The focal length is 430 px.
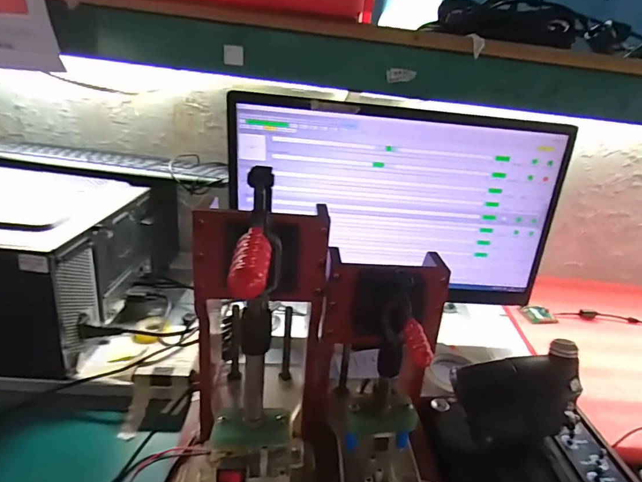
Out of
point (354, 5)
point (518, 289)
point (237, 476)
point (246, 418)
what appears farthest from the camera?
point (518, 289)

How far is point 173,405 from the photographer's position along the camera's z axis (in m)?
0.561

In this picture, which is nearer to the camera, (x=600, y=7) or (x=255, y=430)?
(x=255, y=430)

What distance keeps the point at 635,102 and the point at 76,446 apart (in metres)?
0.737

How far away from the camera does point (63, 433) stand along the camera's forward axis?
0.538 metres

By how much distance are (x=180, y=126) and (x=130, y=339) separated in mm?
429

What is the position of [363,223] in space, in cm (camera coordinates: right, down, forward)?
(7.0, -2.7, 66.9)

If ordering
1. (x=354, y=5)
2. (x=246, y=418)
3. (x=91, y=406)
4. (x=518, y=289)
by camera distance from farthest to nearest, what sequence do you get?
(x=518, y=289), (x=91, y=406), (x=354, y=5), (x=246, y=418)

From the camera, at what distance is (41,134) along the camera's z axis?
36.18 inches

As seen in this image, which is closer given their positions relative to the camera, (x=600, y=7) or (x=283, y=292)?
(x=283, y=292)

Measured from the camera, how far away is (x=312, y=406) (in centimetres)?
42.4

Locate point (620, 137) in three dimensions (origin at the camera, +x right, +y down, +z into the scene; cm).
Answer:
(60.7, -21.0, 79.7)

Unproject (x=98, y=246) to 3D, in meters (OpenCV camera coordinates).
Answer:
(-0.296, 0.007, 0.619)

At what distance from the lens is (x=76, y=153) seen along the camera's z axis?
0.828 meters

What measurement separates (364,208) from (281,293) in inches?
12.75

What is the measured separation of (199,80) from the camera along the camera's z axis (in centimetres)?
85.9

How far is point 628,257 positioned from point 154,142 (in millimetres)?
1032

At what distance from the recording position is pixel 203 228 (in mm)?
345

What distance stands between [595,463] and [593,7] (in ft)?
2.404

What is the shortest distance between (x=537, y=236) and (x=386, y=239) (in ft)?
0.781

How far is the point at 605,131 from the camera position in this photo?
810mm

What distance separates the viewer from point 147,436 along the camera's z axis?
530 millimetres
